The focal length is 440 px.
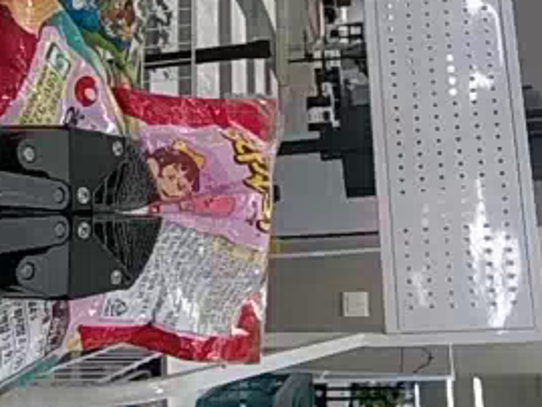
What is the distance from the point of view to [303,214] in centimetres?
223.7

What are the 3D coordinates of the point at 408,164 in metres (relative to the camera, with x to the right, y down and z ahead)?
(0.180, -0.052, 0.562)

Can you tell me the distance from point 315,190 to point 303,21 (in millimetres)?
5651

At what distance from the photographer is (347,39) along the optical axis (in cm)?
818.9

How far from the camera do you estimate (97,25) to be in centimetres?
51.2

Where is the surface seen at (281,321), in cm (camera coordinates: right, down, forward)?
(5.4, 58.2, 215.5)

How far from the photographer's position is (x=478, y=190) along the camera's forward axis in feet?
1.769

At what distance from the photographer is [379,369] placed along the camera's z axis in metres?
2.025

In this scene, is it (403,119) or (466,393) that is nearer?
(403,119)

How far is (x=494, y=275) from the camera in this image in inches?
20.43

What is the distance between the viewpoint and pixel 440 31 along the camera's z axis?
58.1 cm

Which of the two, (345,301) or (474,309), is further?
(345,301)

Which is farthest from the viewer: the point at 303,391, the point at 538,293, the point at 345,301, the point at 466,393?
the point at 466,393

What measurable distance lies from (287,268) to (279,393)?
44.76 inches

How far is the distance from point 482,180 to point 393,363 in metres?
1.703

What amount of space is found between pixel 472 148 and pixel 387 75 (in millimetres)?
149

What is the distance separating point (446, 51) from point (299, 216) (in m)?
1.689

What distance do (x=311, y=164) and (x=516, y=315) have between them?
1793 millimetres

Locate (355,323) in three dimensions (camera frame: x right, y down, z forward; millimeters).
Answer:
(410, 578, 2073)

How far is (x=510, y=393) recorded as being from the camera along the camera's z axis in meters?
2.484

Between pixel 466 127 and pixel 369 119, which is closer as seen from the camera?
pixel 466 127

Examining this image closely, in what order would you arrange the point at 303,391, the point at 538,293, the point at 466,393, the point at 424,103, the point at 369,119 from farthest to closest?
the point at 466,393 → the point at 369,119 → the point at 303,391 → the point at 424,103 → the point at 538,293

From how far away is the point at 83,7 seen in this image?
0.469 meters
